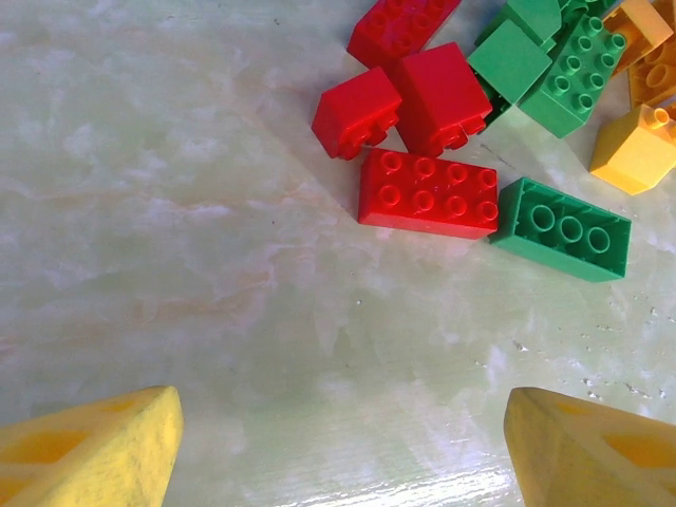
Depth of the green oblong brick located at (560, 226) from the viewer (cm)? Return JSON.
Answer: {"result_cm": 19.9}
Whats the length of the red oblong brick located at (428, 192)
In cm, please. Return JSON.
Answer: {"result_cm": 6.6}
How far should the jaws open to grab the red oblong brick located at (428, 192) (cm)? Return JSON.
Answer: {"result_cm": 3.4}
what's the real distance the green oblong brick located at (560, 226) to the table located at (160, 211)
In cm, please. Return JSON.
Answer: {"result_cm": 18.6}
